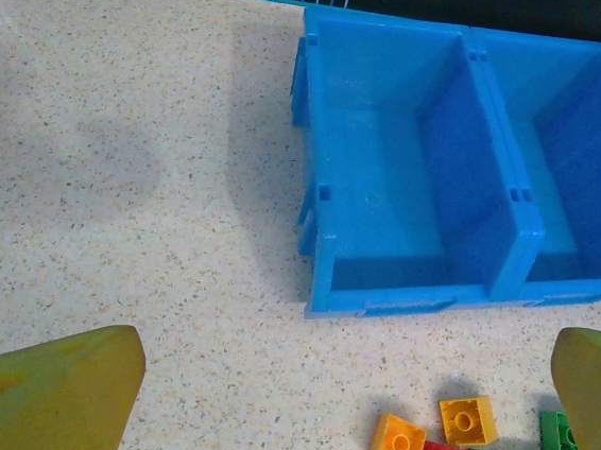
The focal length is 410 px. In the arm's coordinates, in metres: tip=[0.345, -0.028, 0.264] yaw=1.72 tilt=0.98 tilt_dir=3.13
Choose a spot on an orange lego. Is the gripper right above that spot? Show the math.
Orange lego: pixel (468, 420)
Spot straight below the gripper: (265, 395)
Offset right in the picture ≈ 0.156 m
Offset up in the picture ≈ -0.015 m
Picture right, in the arm's axes = (cos(yaw), sin(yaw)) = (cos(1.72), sin(1.72)) = (-0.149, 0.989)
Picture up, in the arm's axes = (-sin(yaw), cos(yaw)) = (-0.989, -0.149)
Move = offset right · picture right + offset up · picture up = 0.156 · (-0.149, 0.989) + (-0.015) · (-0.989, -0.149) = (-0.008, 0.157) m
Goal = tip + move = (0.345, -0.028) + (-0.008, 0.157) = (0.337, 0.129) m
Distance to move = √((-0.008)² + 0.157²) = 0.157 m
Lined up (within 0.02 m)? 0.157 ≥ 0.02, so no
